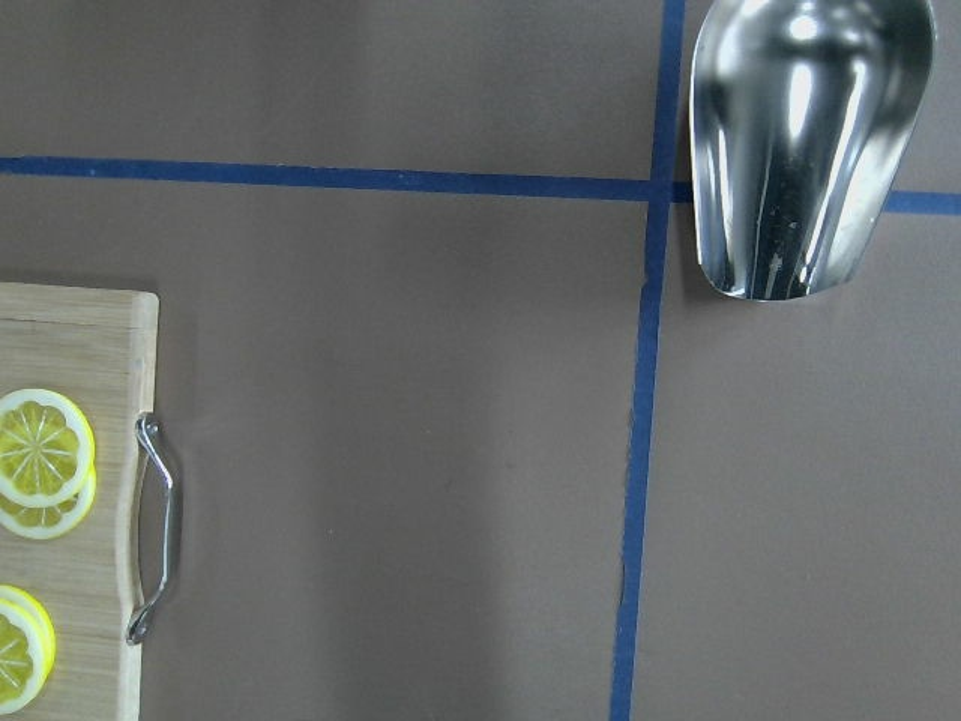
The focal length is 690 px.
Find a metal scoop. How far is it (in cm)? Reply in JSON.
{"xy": [802, 135], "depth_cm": 30.1}
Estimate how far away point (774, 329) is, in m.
0.33
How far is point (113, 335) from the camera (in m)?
0.34
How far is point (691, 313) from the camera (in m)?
0.34
